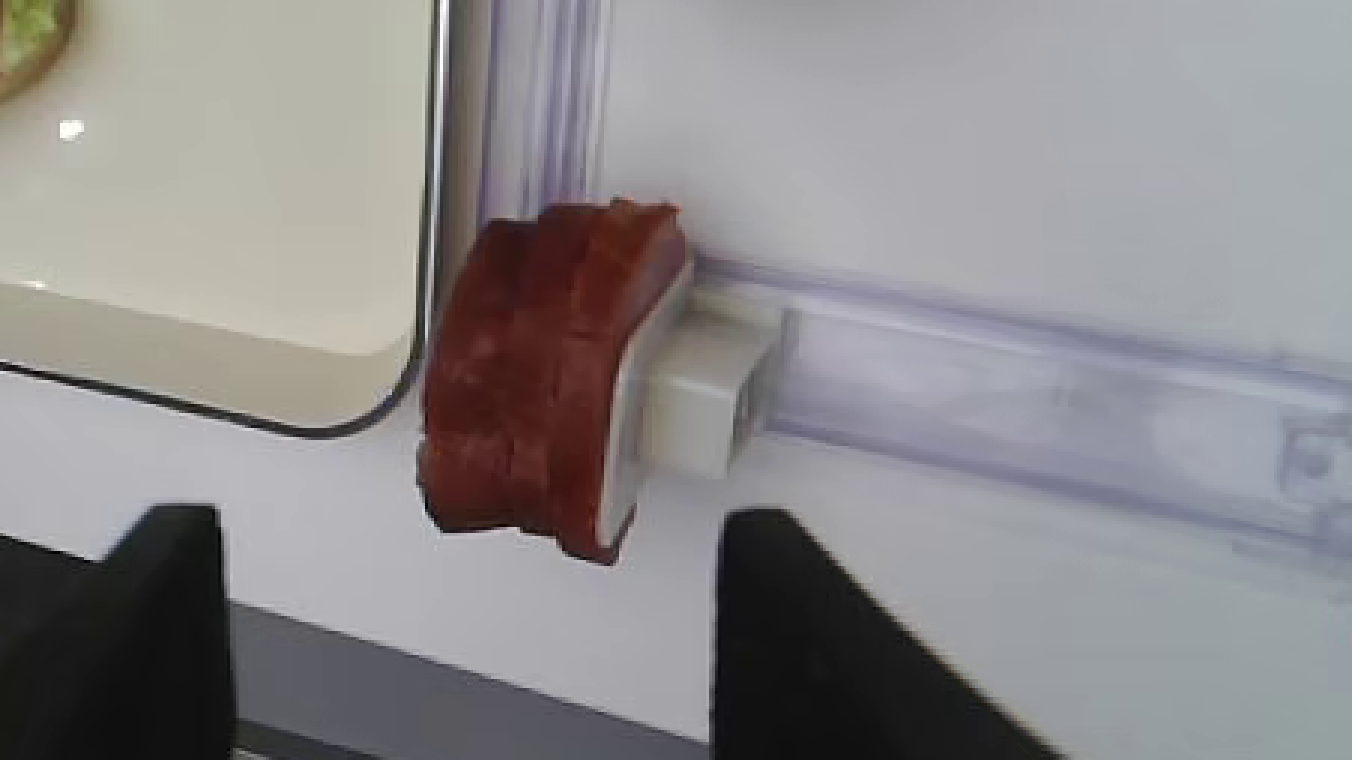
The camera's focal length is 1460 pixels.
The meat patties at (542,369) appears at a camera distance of 24.6 cm.
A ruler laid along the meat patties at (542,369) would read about 6.1 cm.
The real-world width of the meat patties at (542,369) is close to 3.7 cm.
